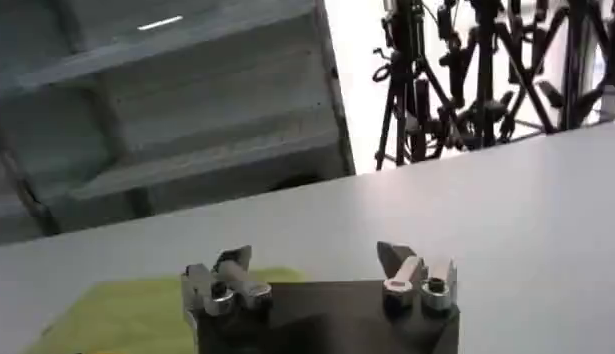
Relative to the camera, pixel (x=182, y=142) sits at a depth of 133.1cm.
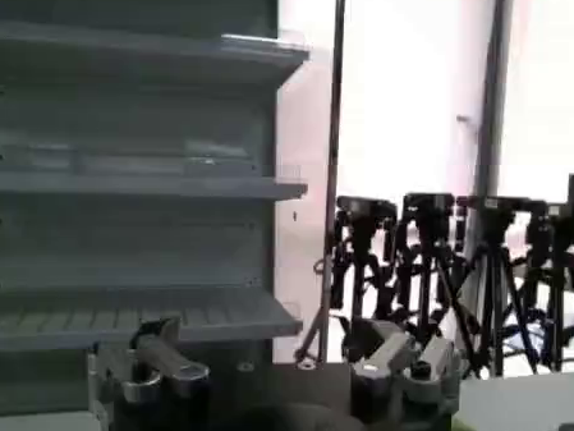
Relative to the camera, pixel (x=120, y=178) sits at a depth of 95.0cm.
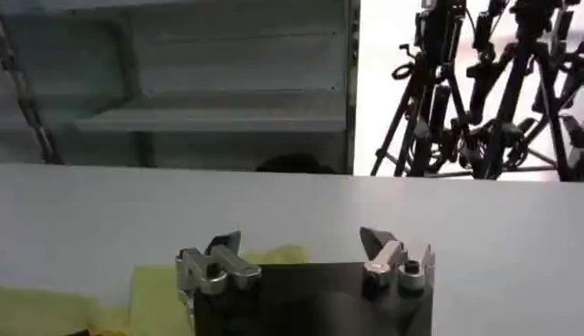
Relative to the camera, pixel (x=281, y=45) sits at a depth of 114.2cm.
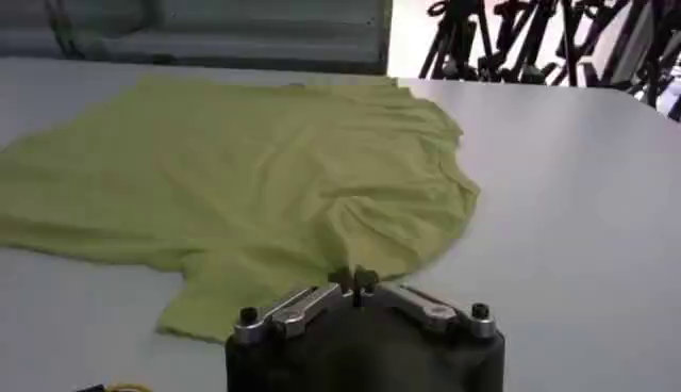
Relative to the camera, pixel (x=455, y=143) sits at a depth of 42.4cm.
